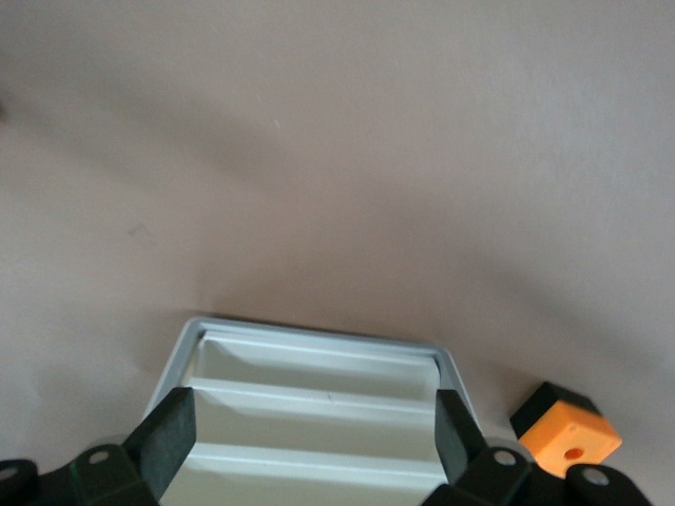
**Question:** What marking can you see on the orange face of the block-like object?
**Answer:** A round hole or dot

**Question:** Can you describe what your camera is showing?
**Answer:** Two black gripper fingers reach in from the bottom over a white, ridged object with a grey rim, with an orange and black block to the right on a plain pale surface.

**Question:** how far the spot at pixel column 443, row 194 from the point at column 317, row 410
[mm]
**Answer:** Straight-line distance, the spot at pixel column 443, row 194 to the point at column 317, row 410: 231 millimeters.

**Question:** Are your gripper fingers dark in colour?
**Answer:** Yes, they're black.

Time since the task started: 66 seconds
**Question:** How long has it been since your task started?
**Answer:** It has been 66 seconds since the task started.

